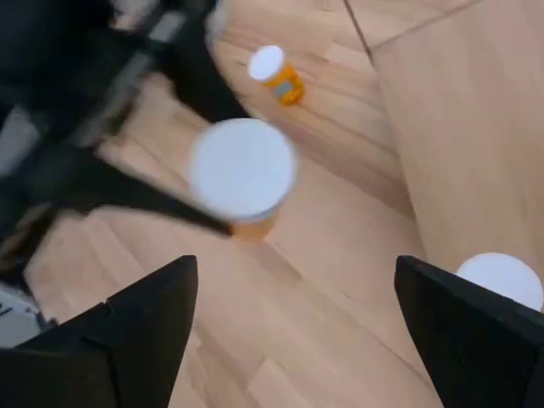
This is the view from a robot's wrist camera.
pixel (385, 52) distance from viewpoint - 36.8cm
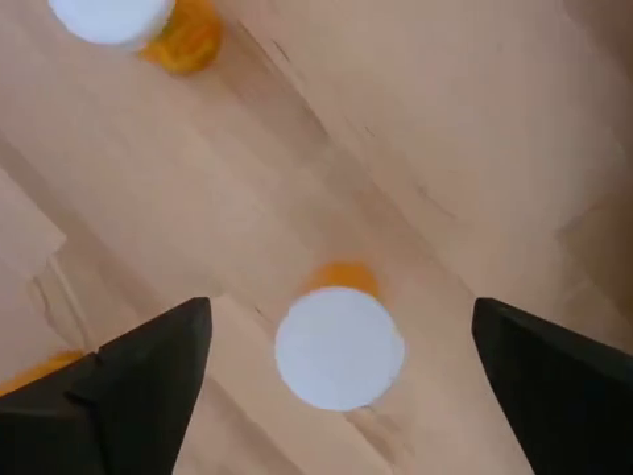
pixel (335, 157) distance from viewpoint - 20.5cm
